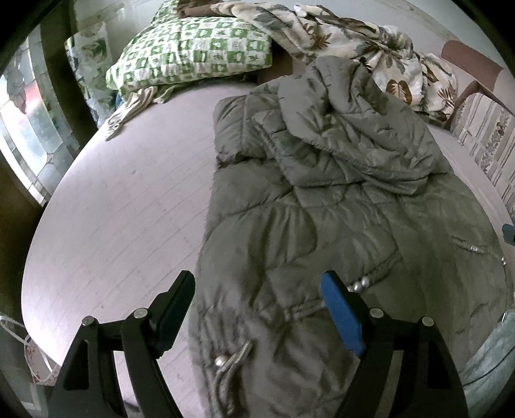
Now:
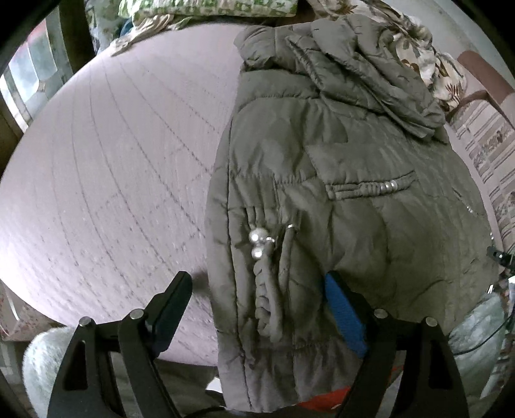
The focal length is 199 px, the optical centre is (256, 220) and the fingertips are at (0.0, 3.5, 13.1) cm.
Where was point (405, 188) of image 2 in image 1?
[381, 278]
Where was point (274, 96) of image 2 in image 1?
[238, 213]
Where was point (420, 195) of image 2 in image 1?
[402, 279]
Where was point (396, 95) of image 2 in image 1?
[375, 162]
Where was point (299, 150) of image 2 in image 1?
[258, 280]
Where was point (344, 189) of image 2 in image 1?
[303, 308]
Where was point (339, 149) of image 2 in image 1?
[300, 267]
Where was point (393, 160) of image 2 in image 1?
[369, 250]
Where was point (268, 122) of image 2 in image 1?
[227, 257]
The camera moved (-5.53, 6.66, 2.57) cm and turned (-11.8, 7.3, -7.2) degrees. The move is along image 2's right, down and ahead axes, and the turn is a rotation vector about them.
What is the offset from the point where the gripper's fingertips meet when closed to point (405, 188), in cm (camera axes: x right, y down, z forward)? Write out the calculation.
In image 1: (381, 278)
Lens distortion: too large to triangulate
Depth by eye ≈ 15.5 cm
Right of the camera ≈ 14.7 cm
Down from the camera ≈ -3.1 cm
From the fingertips = (right, down, depth) - fingertips = (14.7, -3.1, 15.5) - (0.0, 3.5, 13.1) = (14.7, -6.6, 2.4) cm
If I closed now, would that point be between the fingertips? no
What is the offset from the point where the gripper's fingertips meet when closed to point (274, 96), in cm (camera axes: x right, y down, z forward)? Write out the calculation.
In image 1: (238, 213)
Lens distortion: too large to triangulate
Depth by eye ≈ 16.2 cm
Right of the camera ≈ 1.7 cm
Down from the camera ≈ -11.8 cm
From the fingertips = (right, down, depth) - fingertips = (1.7, -11.8, 16.2) - (0.0, 3.5, 13.1) = (1.7, -15.3, 3.1) cm
If I closed now, would that point be between the fingertips? no
